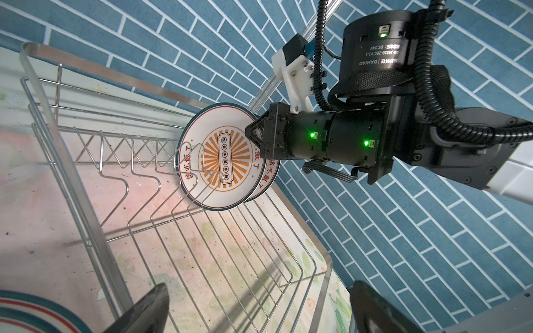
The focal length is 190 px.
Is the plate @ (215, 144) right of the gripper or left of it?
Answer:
left
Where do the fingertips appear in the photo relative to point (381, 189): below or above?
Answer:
below
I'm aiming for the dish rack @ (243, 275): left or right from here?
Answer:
left
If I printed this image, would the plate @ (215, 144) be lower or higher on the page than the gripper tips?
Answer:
higher
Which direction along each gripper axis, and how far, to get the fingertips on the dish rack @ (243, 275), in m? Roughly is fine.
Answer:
left 0.03, down 0.20, forward 0.17
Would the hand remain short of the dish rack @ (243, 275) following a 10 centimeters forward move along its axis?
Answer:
yes
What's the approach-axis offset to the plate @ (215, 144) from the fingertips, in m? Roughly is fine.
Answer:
0.27
